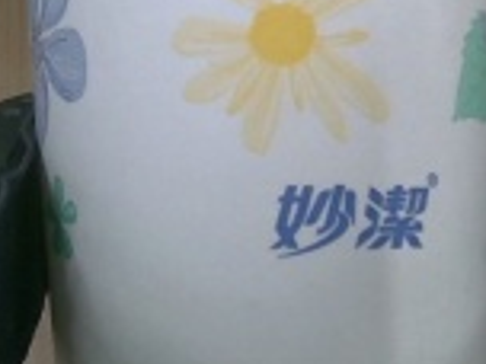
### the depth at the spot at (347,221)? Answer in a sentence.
Relative to the camera, the spot at (347,221) sits at a depth of 2.9 inches.

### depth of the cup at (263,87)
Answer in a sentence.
The cup at (263,87) is at a depth of 2.8 inches.

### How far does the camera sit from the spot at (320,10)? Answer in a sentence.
The scene depth at the spot at (320,10) is 2.8 inches.

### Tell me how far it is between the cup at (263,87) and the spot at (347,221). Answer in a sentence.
The cup at (263,87) and the spot at (347,221) sit about 0.6 inches from each other.

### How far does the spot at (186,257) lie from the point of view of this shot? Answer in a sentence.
Seen from the camera, the spot at (186,257) lies at a depth of 2.9 inches.

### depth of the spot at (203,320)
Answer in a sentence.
Measured from the camera, the spot at (203,320) is 2.9 inches away.

